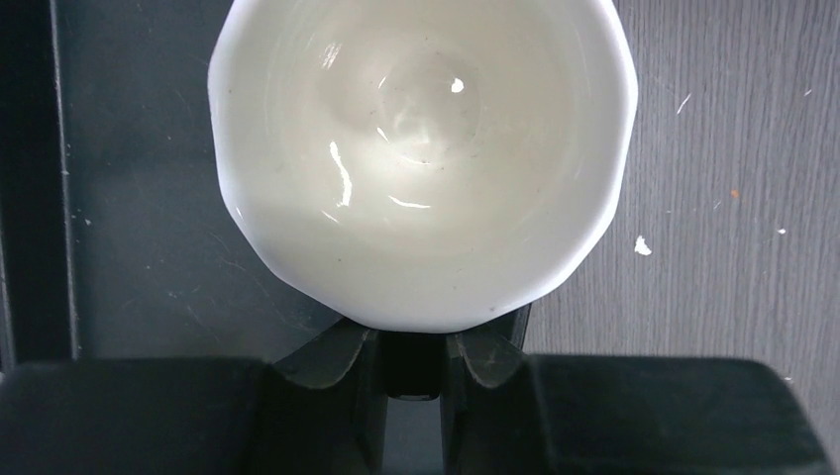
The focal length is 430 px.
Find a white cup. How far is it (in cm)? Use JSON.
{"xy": [424, 119], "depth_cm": 11.2}
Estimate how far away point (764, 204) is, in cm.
19.4
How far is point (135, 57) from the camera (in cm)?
19.0
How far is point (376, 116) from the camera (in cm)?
11.1
